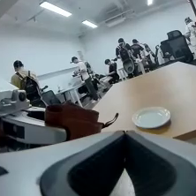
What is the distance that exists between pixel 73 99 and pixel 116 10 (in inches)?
151.15

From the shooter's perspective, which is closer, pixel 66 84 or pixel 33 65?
pixel 33 65

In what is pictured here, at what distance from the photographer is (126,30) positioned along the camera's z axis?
15.319 ft

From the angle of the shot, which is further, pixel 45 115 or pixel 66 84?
pixel 66 84

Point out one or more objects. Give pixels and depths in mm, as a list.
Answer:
- plate [152, 118]: 441 mm

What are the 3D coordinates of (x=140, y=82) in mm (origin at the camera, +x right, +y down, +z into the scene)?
(351, -121, 1050)

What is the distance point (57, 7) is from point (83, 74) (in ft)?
6.296

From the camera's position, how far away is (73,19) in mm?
4436

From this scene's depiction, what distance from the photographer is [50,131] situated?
0.188m

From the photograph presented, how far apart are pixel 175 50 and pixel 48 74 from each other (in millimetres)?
3594

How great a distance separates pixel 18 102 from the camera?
0.231 metres

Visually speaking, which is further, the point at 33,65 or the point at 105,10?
the point at 105,10

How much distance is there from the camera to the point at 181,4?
3682 mm

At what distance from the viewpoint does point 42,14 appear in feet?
10.913

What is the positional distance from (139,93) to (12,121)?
722 millimetres

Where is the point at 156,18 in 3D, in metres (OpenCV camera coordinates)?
(2.225, -3.055, 4.165)

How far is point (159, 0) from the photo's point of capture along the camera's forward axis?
3927mm

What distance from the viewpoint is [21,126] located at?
18.9cm
